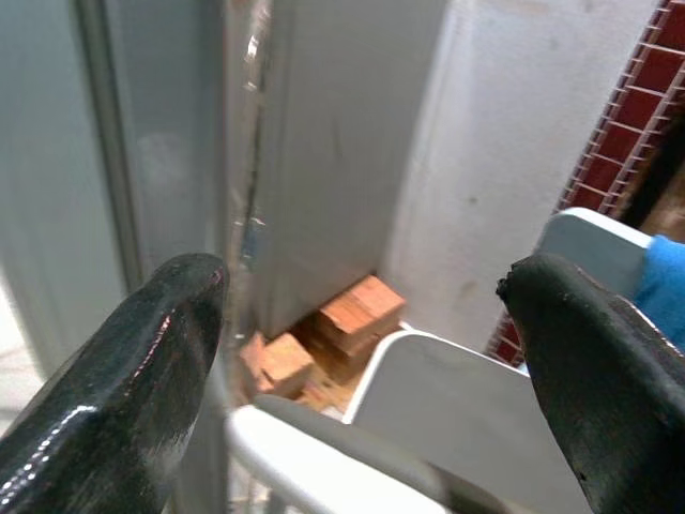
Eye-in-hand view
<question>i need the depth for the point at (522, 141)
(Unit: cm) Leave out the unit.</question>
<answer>74.9</answer>
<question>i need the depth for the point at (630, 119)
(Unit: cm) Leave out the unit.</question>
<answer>61.4</answer>
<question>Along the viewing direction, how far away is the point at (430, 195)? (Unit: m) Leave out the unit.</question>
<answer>0.912</answer>
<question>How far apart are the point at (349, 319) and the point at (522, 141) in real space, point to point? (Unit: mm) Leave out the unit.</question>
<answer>485</answer>
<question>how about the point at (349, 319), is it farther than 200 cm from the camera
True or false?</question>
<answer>False</answer>
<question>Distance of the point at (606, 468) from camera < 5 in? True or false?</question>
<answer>True</answer>
